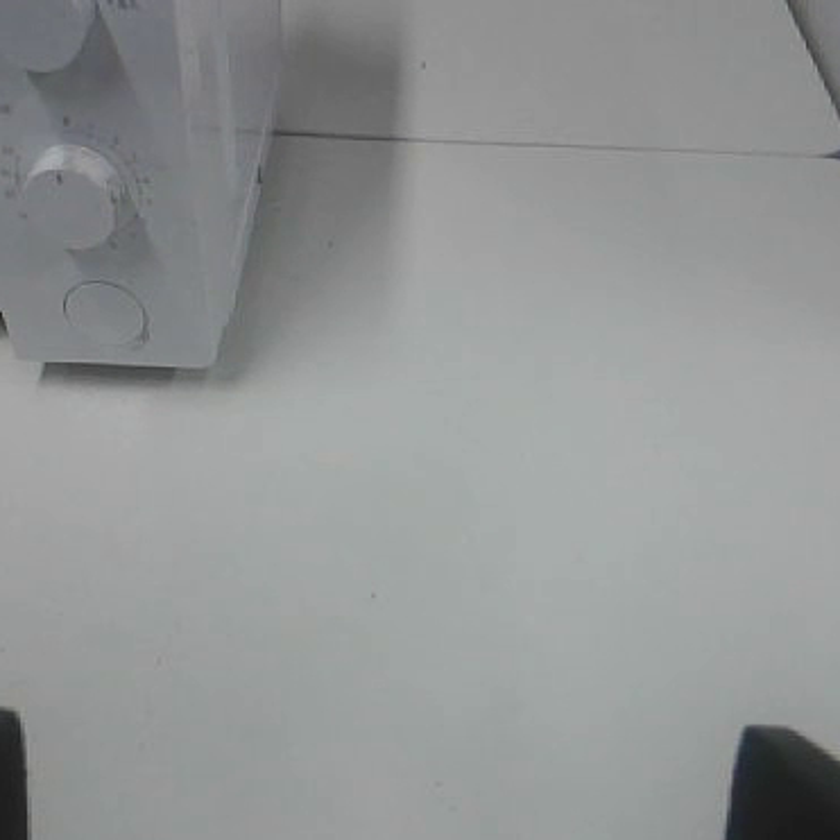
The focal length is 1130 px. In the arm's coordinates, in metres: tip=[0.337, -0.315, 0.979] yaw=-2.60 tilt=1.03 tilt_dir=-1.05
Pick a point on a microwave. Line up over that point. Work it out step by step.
Microwave: pixel (44, 164)
Spot straight below the gripper: below the image
Gap right in the image ≈ -0.120 m
Gap up in the image ≈ 0.322 m
Image right, in the arm's axes = (cos(yaw), sin(yaw)) = (cos(-2.60), sin(-2.60)) = (-0.857, -0.516)
Image up, in the arm's axes = (-sin(yaw), cos(yaw)) = (0.516, -0.857)
Move = gap right × image right + gap up × image up = -0.120 × (-0.857, -0.516) + 0.322 × (0.516, -0.857) = (0.269, -0.214) m
Target = tip + move = (0.337, -0.315) + (0.269, -0.214) = (0.606, -0.529) m
Length of the move = √(0.269² + (-0.214)²) = 0.344 m
Lined up to begin with (within 0.02 m)? 0.344 ≥ 0.02, so no
